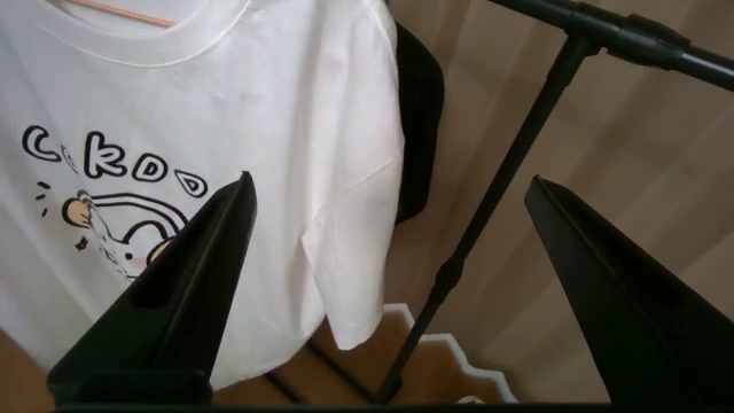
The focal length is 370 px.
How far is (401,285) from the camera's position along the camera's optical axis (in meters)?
1.32

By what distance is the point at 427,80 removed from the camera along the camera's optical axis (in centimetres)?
55.8

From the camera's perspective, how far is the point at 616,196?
0.71 metres

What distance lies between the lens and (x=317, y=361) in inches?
44.20

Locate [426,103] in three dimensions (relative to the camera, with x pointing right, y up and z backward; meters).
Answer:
(0.098, 0.160, -0.578)

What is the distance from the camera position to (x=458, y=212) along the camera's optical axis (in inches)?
40.23

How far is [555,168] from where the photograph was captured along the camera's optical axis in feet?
2.42

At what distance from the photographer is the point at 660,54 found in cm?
28.4

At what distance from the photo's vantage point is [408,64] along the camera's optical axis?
0.54 meters

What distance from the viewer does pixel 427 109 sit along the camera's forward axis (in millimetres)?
585
